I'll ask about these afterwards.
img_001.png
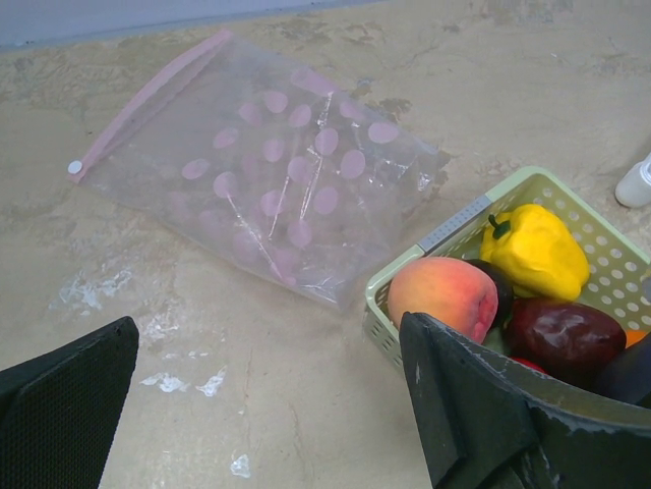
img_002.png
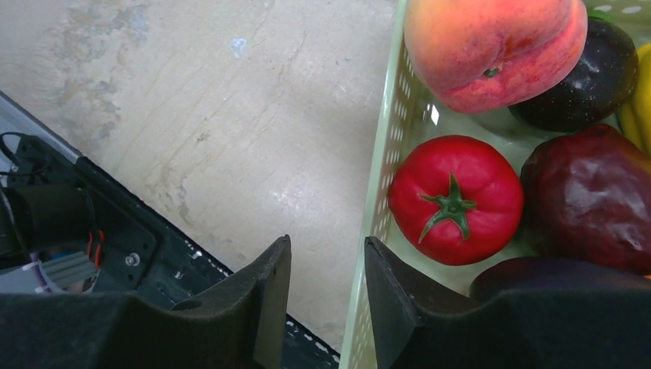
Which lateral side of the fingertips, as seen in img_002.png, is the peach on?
right

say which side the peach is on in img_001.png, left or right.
right

